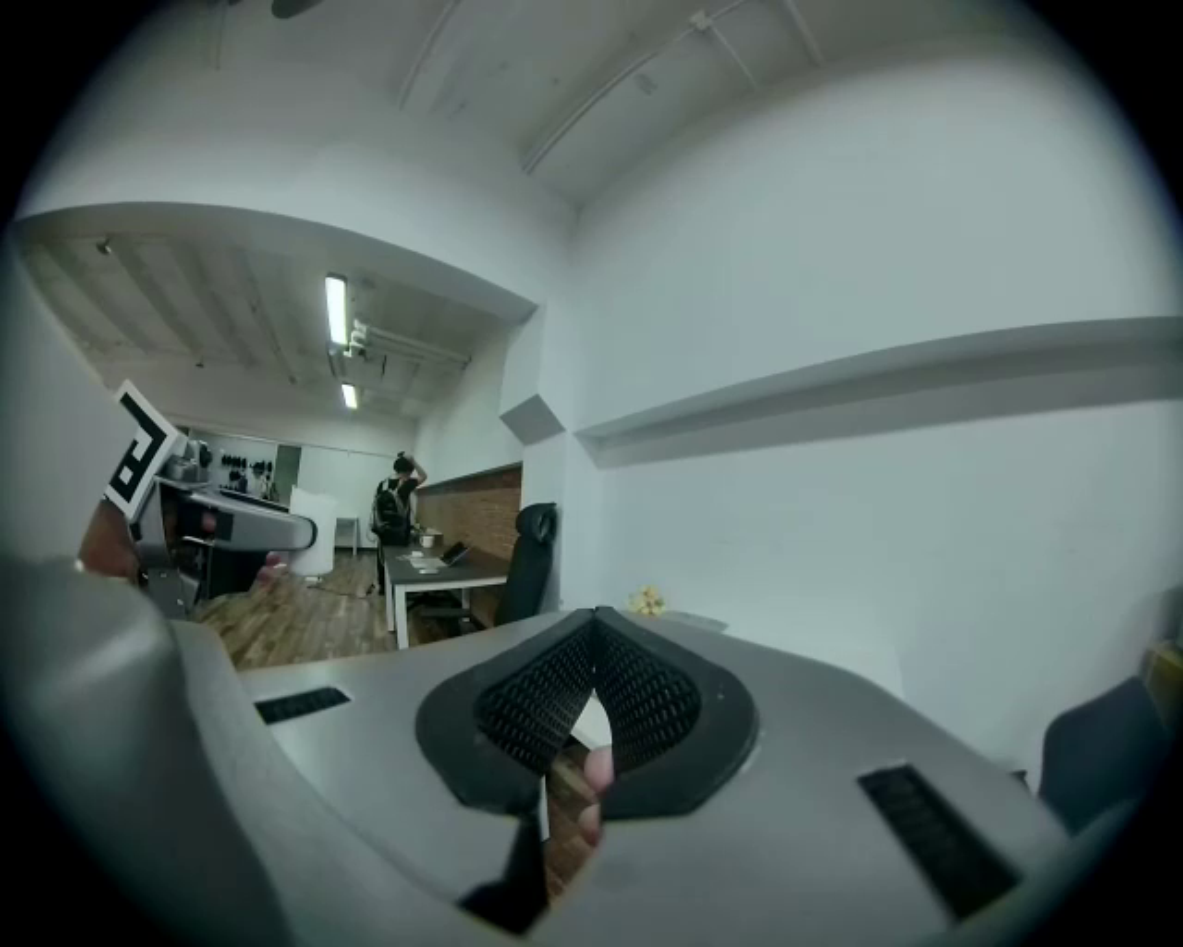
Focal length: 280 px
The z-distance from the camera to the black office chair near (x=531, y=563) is one hundred three centimetres.
